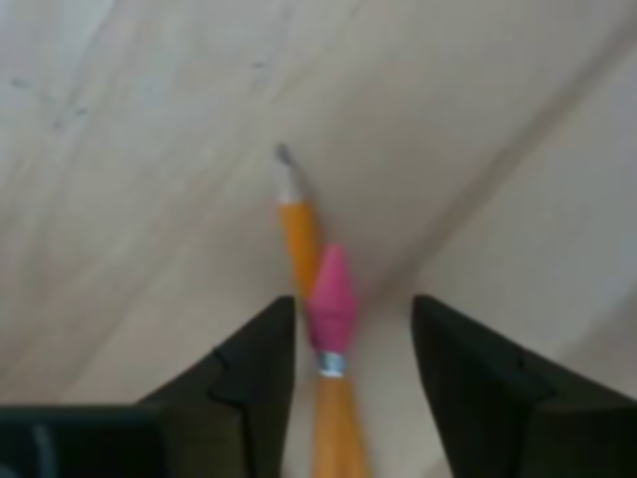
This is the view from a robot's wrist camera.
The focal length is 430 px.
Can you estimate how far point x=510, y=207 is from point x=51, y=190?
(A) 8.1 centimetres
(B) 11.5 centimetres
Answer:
B
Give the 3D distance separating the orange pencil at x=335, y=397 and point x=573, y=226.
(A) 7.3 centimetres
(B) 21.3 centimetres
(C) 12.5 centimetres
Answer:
A
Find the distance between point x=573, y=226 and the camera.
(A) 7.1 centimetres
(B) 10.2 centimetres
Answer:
B
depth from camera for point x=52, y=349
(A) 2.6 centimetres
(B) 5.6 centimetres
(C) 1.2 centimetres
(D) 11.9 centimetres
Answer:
D
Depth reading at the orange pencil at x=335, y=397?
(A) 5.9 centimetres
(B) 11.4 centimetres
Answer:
B
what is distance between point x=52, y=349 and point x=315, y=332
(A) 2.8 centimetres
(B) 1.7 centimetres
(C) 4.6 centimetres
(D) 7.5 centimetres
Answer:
D
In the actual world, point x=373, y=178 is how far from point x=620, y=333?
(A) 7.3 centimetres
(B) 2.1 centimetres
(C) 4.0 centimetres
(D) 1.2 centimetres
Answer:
A
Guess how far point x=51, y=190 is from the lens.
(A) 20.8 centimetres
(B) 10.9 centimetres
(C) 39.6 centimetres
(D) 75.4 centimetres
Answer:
B
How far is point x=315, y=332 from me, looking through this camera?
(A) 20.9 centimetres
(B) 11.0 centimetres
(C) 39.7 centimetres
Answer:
B
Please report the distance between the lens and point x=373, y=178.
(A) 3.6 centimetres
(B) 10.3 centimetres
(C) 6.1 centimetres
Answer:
B
